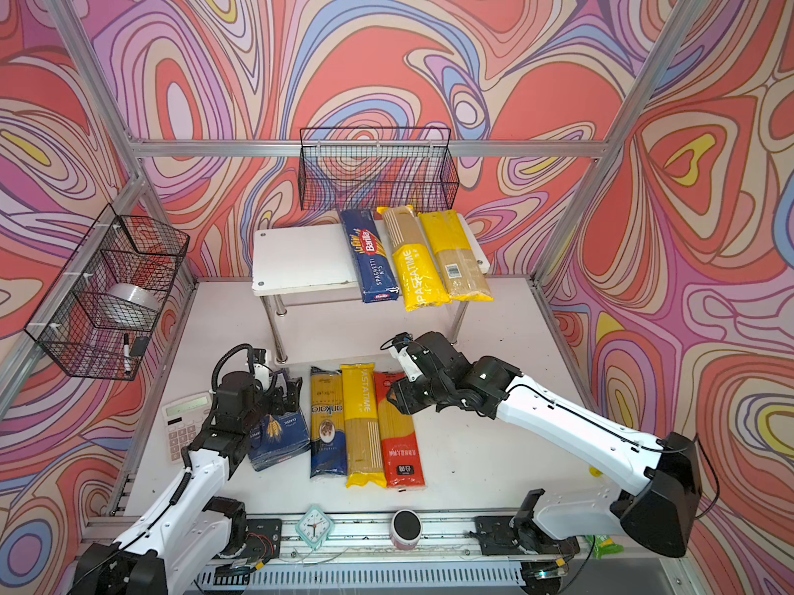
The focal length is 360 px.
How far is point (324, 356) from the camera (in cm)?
96.2
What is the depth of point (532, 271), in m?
1.283
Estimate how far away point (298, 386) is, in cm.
82.4
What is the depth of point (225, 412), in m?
0.640
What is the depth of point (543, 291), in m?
1.273
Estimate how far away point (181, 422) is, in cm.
88.9
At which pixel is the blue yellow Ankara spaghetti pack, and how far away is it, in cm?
(328, 436), 86.7 cm
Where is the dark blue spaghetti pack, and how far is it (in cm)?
(377, 276), 69.9 cm
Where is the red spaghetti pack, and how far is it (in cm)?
(402, 464), 82.2 cm
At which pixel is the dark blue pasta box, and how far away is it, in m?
(274, 438), 0.819 m
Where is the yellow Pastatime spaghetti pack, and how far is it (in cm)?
(364, 466), 82.0 cm
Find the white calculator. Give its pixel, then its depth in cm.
(183, 418), 89.4 cm
